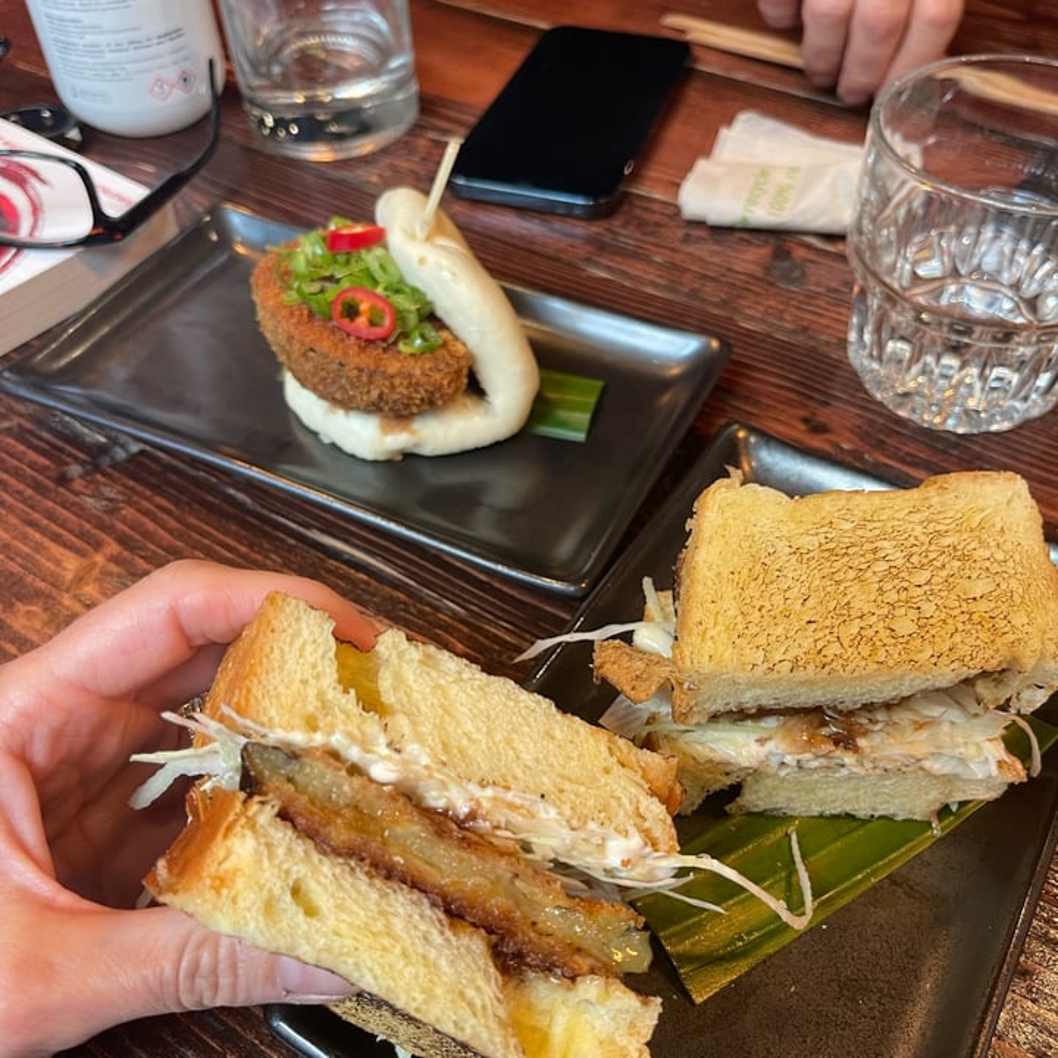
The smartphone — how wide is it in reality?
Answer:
67 mm
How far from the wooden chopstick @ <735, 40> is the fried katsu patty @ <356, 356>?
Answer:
294 mm
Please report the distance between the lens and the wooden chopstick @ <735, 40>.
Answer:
710 mm
